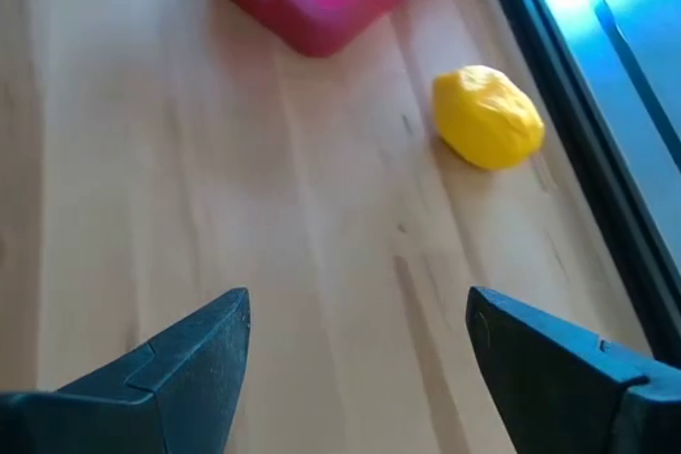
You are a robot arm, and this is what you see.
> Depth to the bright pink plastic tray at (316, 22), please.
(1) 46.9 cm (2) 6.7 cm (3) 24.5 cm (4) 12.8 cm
3
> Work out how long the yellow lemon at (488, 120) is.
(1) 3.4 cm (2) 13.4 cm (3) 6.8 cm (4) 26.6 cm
3
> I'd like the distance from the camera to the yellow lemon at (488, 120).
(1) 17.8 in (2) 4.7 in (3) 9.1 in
3
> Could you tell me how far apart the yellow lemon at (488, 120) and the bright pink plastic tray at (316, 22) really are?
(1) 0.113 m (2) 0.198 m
1
